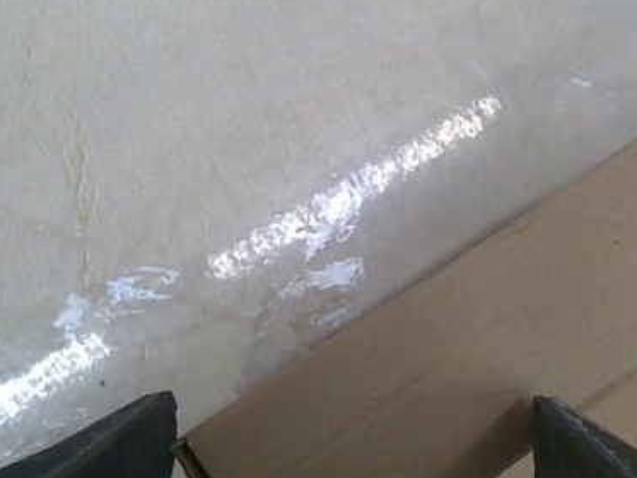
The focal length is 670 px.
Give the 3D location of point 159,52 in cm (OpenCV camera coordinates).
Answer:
(-5.7, -6.7, 25.5)

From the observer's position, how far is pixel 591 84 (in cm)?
27.1

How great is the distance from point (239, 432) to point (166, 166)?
5.27 inches

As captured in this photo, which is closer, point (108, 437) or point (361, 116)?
point (108, 437)

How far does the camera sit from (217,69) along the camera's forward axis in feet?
0.84

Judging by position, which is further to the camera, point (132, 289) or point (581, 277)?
point (132, 289)

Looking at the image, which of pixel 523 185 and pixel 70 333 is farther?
pixel 523 185

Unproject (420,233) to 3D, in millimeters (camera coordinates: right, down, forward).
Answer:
(40, -2, 258)

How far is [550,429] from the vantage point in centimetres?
12.4

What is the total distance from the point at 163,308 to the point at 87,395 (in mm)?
40

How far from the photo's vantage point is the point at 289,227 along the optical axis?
0.25 metres

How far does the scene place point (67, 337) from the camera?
0.796 feet

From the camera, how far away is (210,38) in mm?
258

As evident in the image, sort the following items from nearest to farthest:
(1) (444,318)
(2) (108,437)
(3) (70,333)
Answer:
(2) (108,437) → (1) (444,318) → (3) (70,333)

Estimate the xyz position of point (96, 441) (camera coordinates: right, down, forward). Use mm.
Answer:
(-37, 34, 112)

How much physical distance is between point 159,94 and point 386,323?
0.479ft

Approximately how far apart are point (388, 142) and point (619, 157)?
115 mm

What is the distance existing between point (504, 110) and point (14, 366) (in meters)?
0.21

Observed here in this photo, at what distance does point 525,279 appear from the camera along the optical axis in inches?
5.92

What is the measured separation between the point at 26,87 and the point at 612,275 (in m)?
0.21

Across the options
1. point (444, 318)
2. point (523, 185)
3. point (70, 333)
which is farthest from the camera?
point (523, 185)

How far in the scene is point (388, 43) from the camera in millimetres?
264

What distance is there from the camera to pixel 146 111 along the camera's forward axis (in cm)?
25.3
